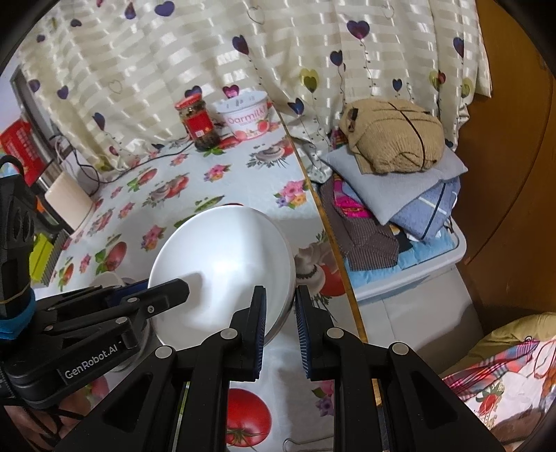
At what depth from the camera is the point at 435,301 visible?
72.6cm

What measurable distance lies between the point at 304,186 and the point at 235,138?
266mm

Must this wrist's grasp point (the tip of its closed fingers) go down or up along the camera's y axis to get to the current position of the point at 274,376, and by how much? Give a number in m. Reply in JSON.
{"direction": "down", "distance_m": 0.093}

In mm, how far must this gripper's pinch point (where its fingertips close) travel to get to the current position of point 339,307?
88

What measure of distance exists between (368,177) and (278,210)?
0.319m

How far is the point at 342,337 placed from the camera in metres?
0.074

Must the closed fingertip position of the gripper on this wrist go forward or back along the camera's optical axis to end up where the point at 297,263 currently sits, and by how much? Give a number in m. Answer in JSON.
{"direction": "forward", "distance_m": 0.104}

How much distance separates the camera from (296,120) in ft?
1.635

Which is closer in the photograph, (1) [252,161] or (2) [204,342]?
(2) [204,342]

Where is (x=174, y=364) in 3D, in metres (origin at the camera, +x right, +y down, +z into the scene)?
(-0.038, 0.047, 0.062)

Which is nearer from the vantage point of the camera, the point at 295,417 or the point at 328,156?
the point at 295,417

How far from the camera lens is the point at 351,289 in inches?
7.85

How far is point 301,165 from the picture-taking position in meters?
0.322

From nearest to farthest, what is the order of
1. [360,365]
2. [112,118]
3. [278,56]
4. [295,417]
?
[360,365] < [295,417] < [278,56] < [112,118]

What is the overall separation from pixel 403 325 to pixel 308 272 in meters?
0.772

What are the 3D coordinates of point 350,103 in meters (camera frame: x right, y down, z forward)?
(0.205, -0.375, 0.491)

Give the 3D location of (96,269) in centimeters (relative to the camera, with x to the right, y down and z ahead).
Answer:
(-36.9, 6.8, 31.7)

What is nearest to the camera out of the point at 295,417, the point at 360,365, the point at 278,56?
the point at 360,365

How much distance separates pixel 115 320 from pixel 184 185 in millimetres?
357

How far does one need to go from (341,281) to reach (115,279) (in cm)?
25.2

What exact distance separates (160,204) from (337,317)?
368 millimetres

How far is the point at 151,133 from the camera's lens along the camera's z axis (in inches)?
19.53

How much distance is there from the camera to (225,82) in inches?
17.59

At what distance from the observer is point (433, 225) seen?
445mm

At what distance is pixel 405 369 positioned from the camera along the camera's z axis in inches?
2.06

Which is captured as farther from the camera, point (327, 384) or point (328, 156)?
point (328, 156)

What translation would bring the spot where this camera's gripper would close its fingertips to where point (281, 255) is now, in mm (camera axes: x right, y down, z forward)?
(1, -24, 12)
